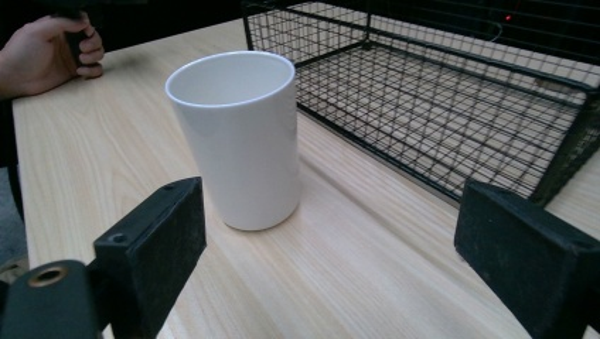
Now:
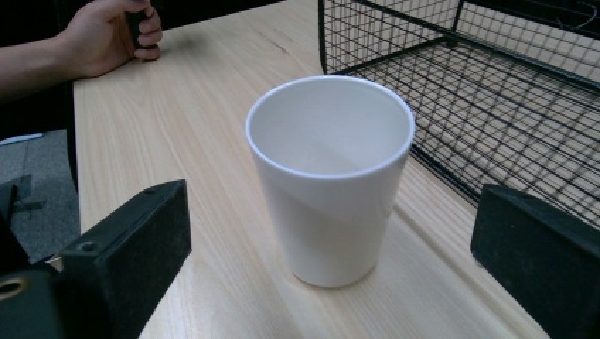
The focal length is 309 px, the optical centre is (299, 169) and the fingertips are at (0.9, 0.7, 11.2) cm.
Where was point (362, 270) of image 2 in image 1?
[286, 212]
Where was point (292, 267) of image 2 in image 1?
[224, 218]
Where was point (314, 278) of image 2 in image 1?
[245, 224]
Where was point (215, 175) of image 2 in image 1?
[159, 163]
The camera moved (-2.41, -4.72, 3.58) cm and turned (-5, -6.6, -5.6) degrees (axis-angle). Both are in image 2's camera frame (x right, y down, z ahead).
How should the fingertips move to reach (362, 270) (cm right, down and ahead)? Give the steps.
Same point in image 1: (286, 212)
Lens distortion: small
Without the rotation = (286, 212) rotated by (5, 6.6, 5.6) degrees = (319, 185)
Shift in y = 185 - 270 = -85 px
Pixels from centre = 185 - 169 = 16 px
Depth = (focal length · move down - pixels from centre · move ahead) / shift = (309 · (-4.72) - 16 · 3.58) / (-85) = (-1458.48 - 57.28) / (-85) = -1515.76 / (-85) = 17.8 cm
Right of the camera = (x - centre x) · depth / focal length = (362 - 299) · 17.8 / 309 = 3.6 cm
Down from the camera = (y - centre y) · depth / focal length = (270 - 169) · 17.8 / 309 = 5.8 cm
From the fingertips = (right, down, depth) - fingertips = (3.6, 5.8, 17.8) - (0.9, 0.7, 11.2) = (2.7, 5.1, 6.6) cm
Would the fingertips close on that exact spot? no
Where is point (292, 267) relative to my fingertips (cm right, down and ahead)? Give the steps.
Same point in image 1: (224, 218)
Lens distortion: small
Without the rotation = (224, 218) rotated by (5, 6.6, 5.6) degrees = (258, 184)
Shift in y = 184 - 267 = -83 px
Pixels from centre = 184 - 169 = 15 px
Depth = (focal length · move down - pixels from centre · move ahead) / shift = (309 · (-4.72) - 15 · 3.58) / (-83) = (-1458.48 - 53.7) / (-83) = -1512.18 / (-83) = 18.2 cm
Right of the camera = (x - centre x) · depth / focal length = (292 - 299) · 18.2 / 309 = -0.4 cm
Down from the camera = (y - centre y) · depth / focal length = (267 - 169) · 18.2 / 309 = 5.8 cm
From the fingertips = (right, down, depth) - fingertips = (-0.4, 5.8, 18.2) - (0.9, 0.7, 11.2) = (-1.3, 5.1, 7.0) cm
Would the fingertips close on that exact spot? no
